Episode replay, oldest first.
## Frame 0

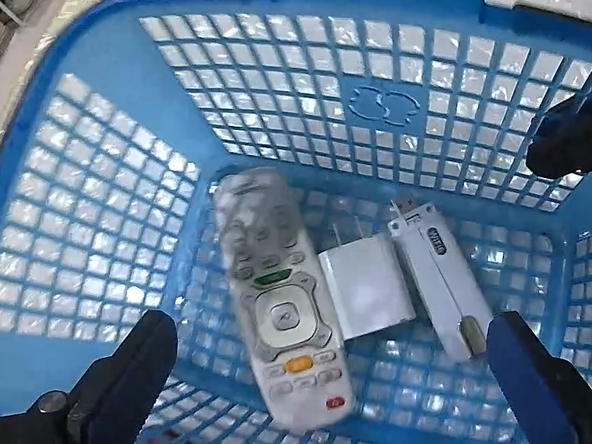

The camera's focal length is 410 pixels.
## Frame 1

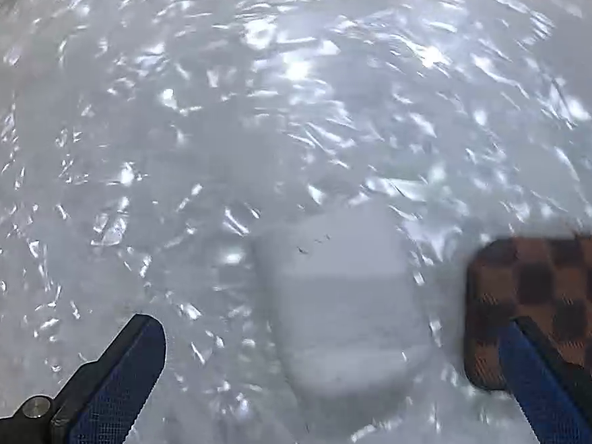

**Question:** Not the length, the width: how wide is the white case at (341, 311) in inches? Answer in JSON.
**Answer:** {"estimate_in": 2.0}

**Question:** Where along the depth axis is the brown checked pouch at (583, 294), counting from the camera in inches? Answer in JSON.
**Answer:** {"estimate_in": 5.6}

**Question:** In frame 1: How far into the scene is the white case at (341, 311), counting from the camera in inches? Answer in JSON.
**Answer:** {"estimate_in": 5.3}

